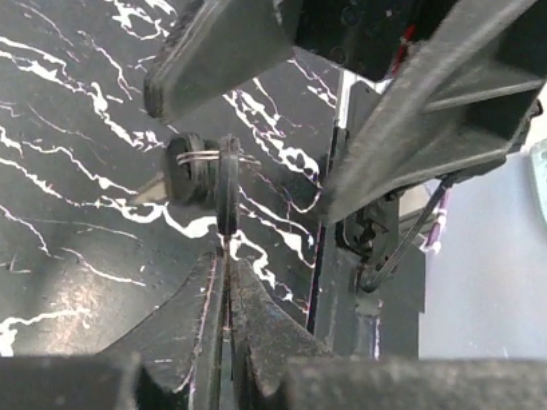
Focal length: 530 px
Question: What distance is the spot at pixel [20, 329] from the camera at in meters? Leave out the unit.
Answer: 0.253

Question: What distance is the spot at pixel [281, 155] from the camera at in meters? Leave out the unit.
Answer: 0.435

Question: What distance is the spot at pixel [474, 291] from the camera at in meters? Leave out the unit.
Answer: 0.558

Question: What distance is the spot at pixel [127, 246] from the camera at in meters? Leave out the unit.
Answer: 0.310

